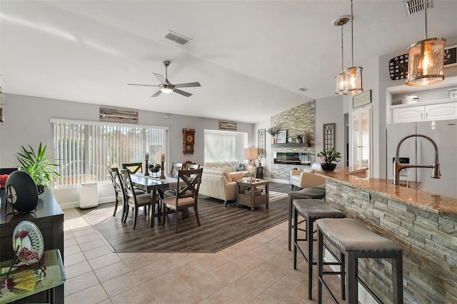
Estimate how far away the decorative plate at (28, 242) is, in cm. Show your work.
Opposite edges: (28, 220), (28, 264)
True size ≈ 22.0 cm
Size in pixels = 264 - 220 = 44 px
Focal length ≈ 210 px
Distance = focal length * true size / size in pixels = 210 * 22.0 / 44 = 105.0 cm
